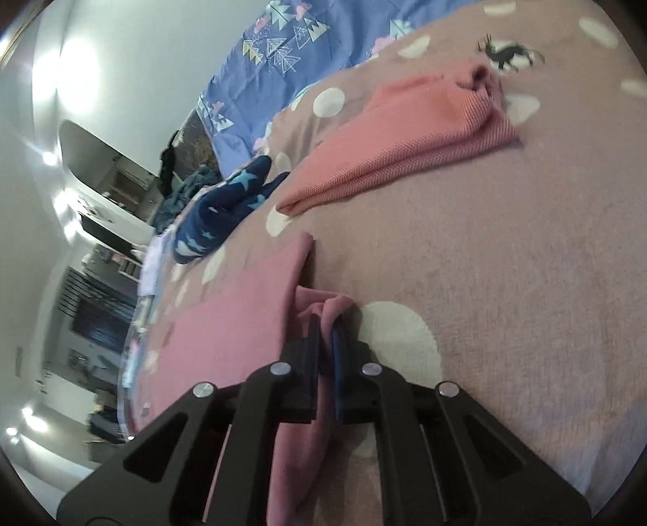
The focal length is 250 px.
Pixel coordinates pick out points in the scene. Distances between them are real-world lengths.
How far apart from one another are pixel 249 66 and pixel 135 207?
357.1cm

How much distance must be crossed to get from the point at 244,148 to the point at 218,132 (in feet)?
0.687

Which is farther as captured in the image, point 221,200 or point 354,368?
point 221,200

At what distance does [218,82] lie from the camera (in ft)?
2.703

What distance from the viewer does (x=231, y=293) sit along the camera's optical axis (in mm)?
236

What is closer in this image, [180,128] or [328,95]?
[328,95]

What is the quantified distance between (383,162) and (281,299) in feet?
0.341

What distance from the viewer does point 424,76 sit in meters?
0.246

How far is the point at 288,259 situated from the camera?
0.546 feet

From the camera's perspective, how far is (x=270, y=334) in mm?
143

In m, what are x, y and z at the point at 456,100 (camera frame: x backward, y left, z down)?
(-0.107, -0.076, -0.089)

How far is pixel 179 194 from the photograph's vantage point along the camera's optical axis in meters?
1.149

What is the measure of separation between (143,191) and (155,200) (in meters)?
0.495

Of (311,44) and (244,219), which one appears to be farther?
(311,44)

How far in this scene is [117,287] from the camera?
3.227 metres

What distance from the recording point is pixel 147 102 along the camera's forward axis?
1.042 m

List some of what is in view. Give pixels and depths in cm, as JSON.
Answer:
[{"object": "mauve blanket", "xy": [506, 251], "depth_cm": 7.4}, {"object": "folded salmon knit", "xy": [404, 142], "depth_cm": 12.8}]

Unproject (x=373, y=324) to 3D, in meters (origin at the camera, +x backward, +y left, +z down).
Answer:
(-0.104, -0.022, 0.030)
